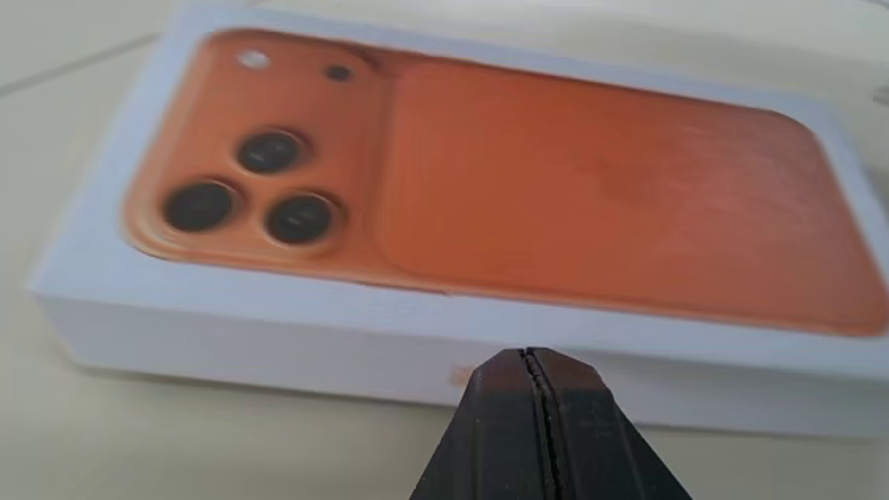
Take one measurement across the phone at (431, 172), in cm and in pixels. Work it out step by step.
Actual size ~ 16.8 cm
Opposite edges: (158, 138), (854, 225)
Size in the image = sqrt((854 - 158)**2 + (225 - 138)**2) = 701 px
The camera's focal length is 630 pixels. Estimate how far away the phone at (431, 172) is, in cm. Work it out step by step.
Depth = focal length * actual size / size in the image = 630 * 16.8 / 701 = 15.1 cm
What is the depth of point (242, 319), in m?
0.11
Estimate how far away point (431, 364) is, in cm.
12.2
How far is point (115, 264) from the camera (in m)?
0.12
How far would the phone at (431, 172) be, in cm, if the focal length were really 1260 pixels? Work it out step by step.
Depth = focal length * actual size / size in the image = 1260 * 16.8 / 701 = 30.2 cm
